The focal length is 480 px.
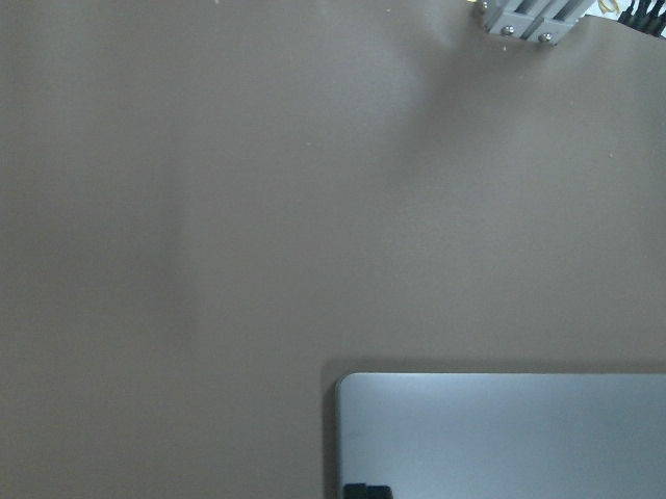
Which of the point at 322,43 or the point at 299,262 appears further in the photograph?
the point at 322,43

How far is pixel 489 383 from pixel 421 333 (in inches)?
1.96

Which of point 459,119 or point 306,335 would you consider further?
point 459,119

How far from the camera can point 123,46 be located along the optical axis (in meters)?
0.301

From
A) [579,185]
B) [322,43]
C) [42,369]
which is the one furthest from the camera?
[579,185]

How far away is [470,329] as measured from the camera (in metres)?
0.309

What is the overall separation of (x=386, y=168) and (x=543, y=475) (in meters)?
0.212

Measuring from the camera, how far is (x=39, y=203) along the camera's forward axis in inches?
10.51

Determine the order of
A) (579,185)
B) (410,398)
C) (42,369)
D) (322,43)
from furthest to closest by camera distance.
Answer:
(579,185)
(322,43)
(410,398)
(42,369)

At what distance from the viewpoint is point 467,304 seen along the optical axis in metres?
0.313

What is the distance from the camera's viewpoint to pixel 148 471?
0.812ft

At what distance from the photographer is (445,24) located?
0.366 m

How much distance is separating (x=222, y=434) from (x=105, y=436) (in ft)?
0.191

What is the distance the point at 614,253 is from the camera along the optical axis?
0.351 m

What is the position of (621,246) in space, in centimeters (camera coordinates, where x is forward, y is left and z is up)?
(35.4, -21.1, 0.4)

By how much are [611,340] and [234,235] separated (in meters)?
0.263

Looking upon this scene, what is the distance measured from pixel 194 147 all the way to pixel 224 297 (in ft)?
0.312

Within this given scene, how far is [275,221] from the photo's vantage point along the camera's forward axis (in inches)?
11.66

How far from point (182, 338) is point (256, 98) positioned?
0.520 feet

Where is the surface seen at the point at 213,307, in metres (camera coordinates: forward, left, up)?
(0.275, 0.068, -0.031)

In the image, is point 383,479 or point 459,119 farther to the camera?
point 459,119

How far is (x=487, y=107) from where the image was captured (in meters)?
0.356

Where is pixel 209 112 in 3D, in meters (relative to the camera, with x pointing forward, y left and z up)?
(0.304, 0.078, 0.088)
